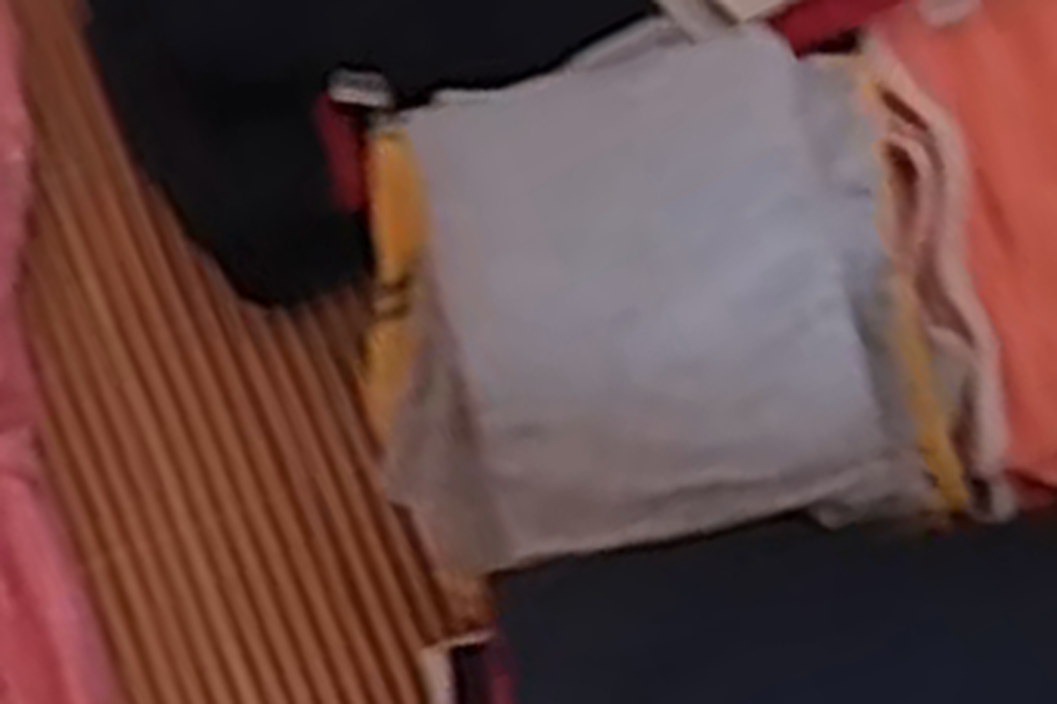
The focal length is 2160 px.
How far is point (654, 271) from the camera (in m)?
0.64
